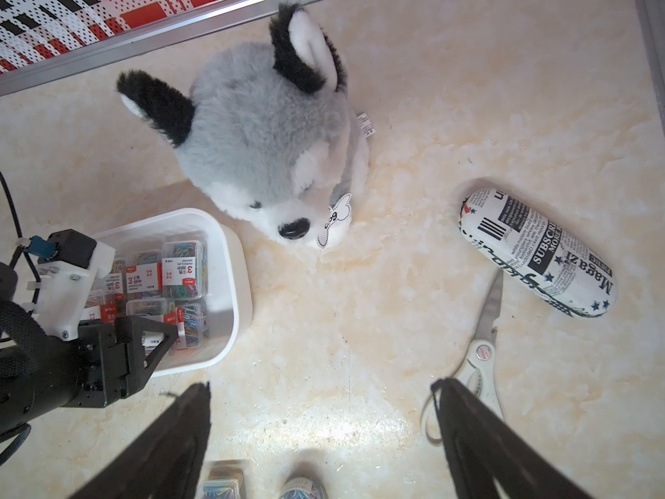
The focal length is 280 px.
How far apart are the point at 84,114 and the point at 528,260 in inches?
24.76

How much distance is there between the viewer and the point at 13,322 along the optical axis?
0.595 ft

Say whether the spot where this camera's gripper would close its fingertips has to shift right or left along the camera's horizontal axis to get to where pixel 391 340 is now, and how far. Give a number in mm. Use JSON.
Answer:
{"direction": "right", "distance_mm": 73}

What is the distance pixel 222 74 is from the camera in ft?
0.482

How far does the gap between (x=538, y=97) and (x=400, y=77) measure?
157 mm

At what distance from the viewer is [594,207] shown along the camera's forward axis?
31.2 centimetres

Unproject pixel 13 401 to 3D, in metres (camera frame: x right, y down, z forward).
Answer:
(-0.229, 0.101, 0.192)

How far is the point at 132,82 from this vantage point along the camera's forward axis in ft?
0.462

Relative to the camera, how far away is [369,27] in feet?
1.176

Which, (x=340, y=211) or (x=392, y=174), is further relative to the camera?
(x=392, y=174)

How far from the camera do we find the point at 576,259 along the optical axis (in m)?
0.284

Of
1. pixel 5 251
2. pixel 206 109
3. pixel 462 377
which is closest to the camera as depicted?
pixel 206 109

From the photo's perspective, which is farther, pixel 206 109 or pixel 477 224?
pixel 477 224

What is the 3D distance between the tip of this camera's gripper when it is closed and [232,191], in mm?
117

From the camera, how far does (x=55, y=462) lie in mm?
389

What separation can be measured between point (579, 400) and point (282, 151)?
0.380m

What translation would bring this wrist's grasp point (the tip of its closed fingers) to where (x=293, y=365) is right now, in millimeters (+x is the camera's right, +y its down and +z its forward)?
(-46, 86, 253)

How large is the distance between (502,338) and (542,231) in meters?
0.115

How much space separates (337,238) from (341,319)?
9.4cm

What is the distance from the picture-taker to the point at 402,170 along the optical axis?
0.343 m

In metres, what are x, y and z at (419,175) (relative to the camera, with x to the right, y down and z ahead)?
(0.104, -0.083, 0.340)

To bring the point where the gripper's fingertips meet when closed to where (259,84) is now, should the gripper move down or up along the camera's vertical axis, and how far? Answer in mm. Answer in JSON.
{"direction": "up", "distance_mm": 129}

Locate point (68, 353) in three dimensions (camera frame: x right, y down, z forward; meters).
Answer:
(-0.226, 0.083, 0.231)

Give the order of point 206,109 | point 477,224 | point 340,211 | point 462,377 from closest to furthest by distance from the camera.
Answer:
1. point 206,109
2. point 340,211
3. point 477,224
4. point 462,377

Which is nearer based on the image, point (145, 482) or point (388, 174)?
point (145, 482)

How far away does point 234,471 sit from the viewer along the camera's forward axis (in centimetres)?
35.2

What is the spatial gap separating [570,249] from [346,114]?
0.267m
